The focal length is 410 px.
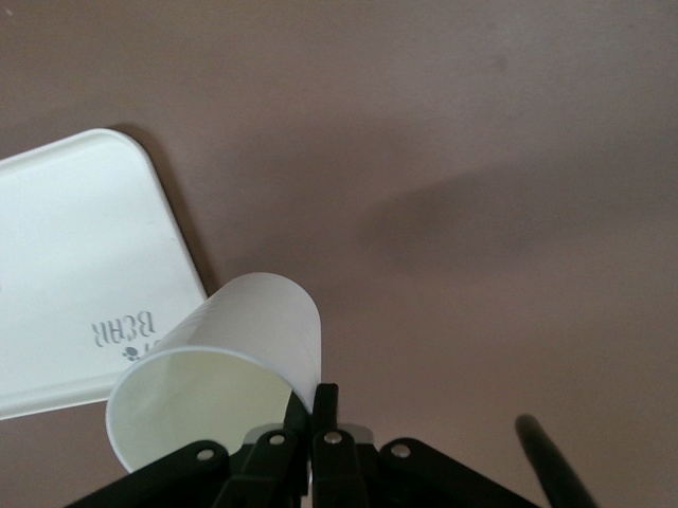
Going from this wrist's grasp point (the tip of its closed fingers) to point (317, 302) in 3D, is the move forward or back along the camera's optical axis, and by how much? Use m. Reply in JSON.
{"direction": "forward", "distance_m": 0.165}

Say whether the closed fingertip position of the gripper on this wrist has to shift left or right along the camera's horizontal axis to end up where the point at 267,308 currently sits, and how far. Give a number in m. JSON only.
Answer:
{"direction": "left", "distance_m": 0.019}

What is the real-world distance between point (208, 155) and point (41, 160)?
0.131 meters

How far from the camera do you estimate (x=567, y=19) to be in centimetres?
24.6

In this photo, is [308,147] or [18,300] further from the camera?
[18,300]

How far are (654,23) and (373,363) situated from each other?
0.969 ft

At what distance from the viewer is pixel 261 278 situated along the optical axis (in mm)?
201

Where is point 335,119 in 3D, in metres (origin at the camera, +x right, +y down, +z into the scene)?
(-0.004, -0.094, 0.281)

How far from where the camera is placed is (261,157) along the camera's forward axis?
0.295 m

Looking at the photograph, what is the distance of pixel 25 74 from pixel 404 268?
31.0 centimetres

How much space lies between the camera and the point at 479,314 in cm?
31.6

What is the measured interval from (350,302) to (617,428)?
0.245 meters

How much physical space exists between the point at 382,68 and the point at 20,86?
0.865 feet

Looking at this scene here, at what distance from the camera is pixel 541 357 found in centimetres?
32.2

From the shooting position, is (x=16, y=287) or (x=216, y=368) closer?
(x=216, y=368)

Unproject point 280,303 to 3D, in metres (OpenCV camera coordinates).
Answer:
(-0.026, 0.020, 0.176)

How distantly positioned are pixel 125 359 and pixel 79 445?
130 millimetres

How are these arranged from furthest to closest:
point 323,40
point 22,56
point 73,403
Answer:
point 73,403, point 22,56, point 323,40

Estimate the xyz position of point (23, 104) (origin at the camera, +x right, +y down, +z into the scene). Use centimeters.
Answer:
(-23.6, -11.3, 30.2)

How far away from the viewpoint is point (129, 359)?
1.199ft

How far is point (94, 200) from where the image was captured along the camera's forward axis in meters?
0.316

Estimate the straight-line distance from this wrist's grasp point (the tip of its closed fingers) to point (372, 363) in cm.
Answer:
18.4

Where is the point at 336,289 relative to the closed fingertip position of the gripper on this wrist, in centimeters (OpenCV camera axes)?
(0.7, -3.3, 15.9)

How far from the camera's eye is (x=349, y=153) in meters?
0.288

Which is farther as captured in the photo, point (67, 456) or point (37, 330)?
point (67, 456)

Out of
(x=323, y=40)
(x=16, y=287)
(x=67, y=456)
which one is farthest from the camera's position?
(x=67, y=456)

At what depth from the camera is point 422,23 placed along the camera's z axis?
0.839 ft
